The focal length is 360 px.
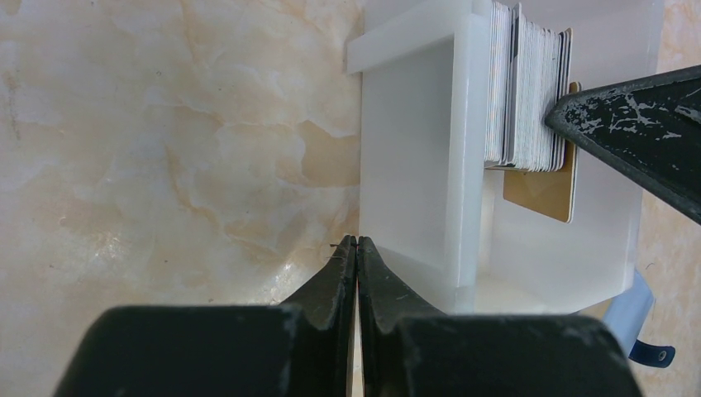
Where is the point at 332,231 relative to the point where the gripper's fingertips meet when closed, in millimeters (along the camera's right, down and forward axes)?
(-12, -3, 26)

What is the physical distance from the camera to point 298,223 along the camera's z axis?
0.546ft

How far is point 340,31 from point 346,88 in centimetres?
2.6

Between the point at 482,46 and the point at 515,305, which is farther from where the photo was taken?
the point at 515,305

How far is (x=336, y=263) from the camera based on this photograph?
4.34 inches

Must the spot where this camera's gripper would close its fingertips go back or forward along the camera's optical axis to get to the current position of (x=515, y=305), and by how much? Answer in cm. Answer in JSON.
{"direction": "forward", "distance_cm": 4.8}

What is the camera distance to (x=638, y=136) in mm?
113

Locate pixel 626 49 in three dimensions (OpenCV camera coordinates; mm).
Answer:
(126, -69, 164)

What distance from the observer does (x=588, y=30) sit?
17.3cm

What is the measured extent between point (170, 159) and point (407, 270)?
0.101 meters

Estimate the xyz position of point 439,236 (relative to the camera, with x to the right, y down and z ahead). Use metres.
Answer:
(0.028, 0.013, 0.119)

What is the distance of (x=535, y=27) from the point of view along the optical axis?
0.419 ft

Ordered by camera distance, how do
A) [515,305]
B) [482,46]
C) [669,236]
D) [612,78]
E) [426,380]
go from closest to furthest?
[426,380], [482,46], [612,78], [515,305], [669,236]

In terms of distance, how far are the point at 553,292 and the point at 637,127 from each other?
11.5cm

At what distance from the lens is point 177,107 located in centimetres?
13.7

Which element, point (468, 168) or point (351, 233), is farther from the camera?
point (351, 233)

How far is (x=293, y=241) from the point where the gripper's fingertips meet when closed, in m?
0.034

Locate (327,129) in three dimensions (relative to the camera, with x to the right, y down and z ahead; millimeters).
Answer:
(-14, -33, 169)

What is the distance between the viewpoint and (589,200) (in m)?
0.186

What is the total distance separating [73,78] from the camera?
12.0cm

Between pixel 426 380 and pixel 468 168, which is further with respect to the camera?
pixel 468 168

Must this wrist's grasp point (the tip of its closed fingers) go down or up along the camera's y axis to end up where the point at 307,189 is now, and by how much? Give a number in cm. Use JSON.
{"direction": "up", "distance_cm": 2.3}

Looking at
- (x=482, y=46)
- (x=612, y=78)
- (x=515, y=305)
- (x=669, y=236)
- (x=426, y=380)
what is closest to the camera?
(x=426, y=380)

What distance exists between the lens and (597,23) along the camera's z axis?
17.1 centimetres

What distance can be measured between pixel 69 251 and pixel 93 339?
4.75 inches

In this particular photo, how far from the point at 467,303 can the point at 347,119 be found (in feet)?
0.331

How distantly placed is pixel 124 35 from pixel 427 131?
0.373ft
